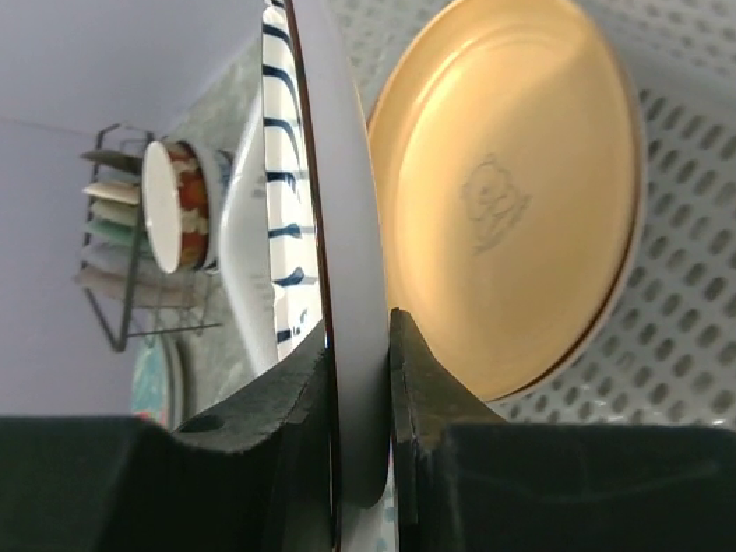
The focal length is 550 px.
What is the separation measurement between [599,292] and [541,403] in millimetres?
96

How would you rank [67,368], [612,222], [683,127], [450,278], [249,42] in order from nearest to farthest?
1. [612,222]
2. [683,127]
3. [450,278]
4. [249,42]
5. [67,368]

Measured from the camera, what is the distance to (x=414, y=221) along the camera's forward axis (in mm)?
323

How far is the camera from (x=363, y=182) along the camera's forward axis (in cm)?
11.1

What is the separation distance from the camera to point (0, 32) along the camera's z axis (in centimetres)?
65.9

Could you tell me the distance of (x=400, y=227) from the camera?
0.333 metres

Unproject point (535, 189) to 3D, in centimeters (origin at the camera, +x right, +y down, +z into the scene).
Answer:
(7.6, -4.0, 24.6)

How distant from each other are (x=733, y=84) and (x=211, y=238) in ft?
1.256

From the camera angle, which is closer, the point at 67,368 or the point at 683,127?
the point at 683,127

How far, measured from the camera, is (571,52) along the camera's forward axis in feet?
0.699

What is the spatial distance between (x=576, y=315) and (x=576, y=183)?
0.055m

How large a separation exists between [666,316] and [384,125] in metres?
0.191

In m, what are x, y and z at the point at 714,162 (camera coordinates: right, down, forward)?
(0.136, -0.044, 0.208)

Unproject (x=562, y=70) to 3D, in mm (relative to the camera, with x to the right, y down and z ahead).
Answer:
(82, -86, 223)

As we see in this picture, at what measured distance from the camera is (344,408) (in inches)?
4.07

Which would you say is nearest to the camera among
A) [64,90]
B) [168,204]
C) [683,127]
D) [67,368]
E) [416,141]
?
[683,127]

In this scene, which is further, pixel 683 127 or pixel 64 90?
pixel 64 90

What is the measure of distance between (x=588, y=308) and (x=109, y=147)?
102.3 cm

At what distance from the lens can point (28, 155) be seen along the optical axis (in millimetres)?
961

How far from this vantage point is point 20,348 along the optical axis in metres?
0.927

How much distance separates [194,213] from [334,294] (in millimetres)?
373

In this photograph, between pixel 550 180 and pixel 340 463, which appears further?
pixel 550 180

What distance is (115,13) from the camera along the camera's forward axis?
0.618 m
